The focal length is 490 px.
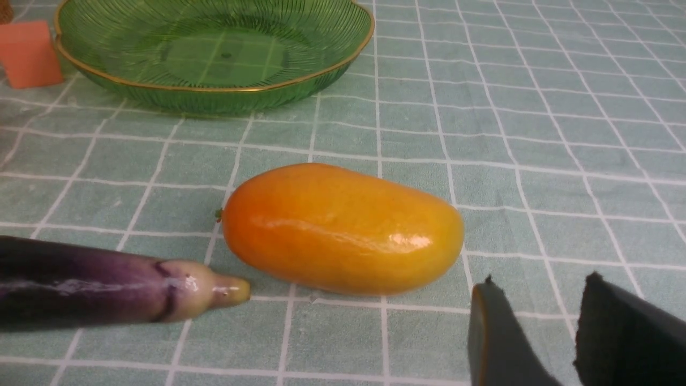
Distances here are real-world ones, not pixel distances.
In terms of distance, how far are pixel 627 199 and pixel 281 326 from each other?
24.2 centimetres

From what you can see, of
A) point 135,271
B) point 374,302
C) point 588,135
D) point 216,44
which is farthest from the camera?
point 216,44

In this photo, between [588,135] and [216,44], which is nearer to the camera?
[588,135]

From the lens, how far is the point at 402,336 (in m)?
0.236

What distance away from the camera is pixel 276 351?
0.225 m

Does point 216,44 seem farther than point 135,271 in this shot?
Yes

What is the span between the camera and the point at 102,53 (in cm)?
39.6

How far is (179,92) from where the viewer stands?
314mm

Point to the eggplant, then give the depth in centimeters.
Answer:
[106,284], 19.2 centimeters

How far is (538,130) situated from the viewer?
0.375 m

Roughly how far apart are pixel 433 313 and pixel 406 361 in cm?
3.1

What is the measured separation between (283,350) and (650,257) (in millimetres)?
218

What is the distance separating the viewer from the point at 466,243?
28.4cm

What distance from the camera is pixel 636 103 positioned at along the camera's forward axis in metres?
0.415

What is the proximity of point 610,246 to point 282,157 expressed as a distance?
0.694 ft

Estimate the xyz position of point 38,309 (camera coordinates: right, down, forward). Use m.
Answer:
(-0.115, 0.039, 0.178)

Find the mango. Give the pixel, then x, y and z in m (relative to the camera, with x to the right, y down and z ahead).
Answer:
[343,230], at (-0.004, 0.012, 0.211)

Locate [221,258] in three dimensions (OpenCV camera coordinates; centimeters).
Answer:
(-7.1, 3.0, 26.3)

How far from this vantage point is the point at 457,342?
0.236 metres
